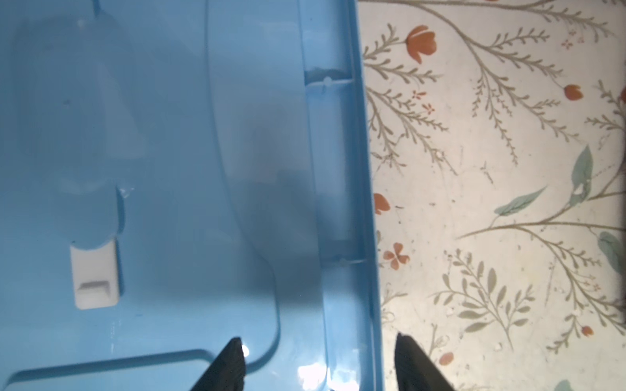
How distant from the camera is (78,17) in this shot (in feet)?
0.389

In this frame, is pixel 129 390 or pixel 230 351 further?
pixel 129 390

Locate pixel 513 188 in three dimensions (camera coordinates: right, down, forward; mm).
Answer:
(101, -3, 130)

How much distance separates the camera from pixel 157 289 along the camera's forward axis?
0.401ft

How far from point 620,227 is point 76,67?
0.885 feet

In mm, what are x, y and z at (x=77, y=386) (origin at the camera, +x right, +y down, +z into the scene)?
(-107, 81, 122)

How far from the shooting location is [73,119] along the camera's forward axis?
0.392 ft

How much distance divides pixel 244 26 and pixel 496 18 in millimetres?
120

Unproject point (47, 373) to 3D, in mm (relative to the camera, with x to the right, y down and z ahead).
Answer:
(-120, 75, 122)

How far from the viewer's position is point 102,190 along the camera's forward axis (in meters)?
0.120

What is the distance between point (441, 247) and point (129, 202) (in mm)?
148

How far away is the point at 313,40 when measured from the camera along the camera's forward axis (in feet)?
0.399

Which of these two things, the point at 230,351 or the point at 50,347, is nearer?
the point at 230,351

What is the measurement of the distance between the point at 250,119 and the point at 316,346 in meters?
0.104

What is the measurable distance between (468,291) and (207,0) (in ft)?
0.582

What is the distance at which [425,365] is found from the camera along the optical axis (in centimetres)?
7.6

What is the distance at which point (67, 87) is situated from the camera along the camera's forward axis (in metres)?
0.119

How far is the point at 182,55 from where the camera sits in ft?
0.394

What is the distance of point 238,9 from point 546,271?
0.623 feet

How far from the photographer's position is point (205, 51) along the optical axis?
120 mm

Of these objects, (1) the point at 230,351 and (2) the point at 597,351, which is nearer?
(1) the point at 230,351
